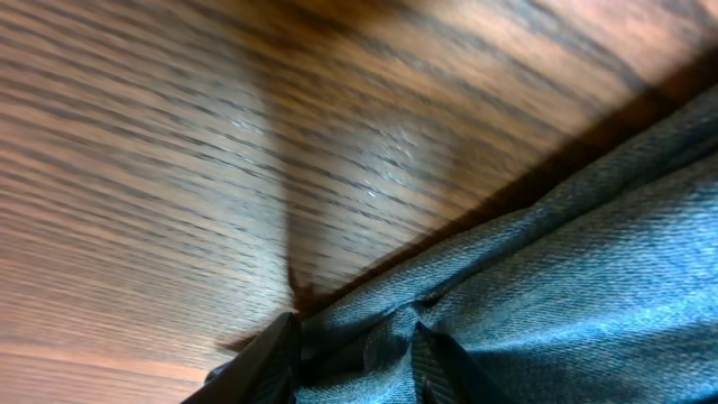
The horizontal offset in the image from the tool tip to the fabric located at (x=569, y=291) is 48 mm to the right.
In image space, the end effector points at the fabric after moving up.
